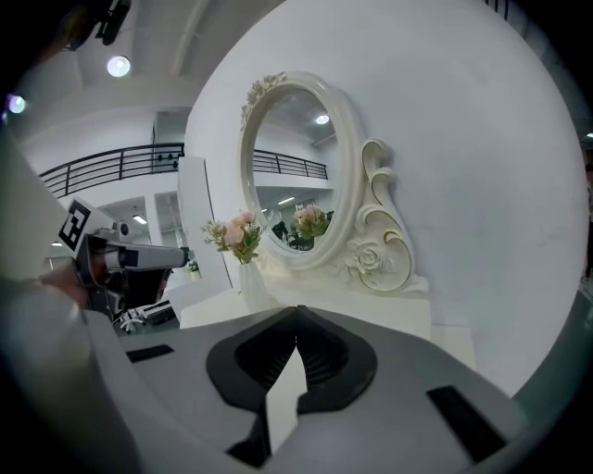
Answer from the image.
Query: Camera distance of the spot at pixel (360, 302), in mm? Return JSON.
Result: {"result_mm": 285}
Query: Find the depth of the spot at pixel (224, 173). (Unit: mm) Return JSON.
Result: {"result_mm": 795}
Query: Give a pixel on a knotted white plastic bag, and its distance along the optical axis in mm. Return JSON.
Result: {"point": null, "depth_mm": null}
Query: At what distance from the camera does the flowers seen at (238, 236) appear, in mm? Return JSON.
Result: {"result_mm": 329}
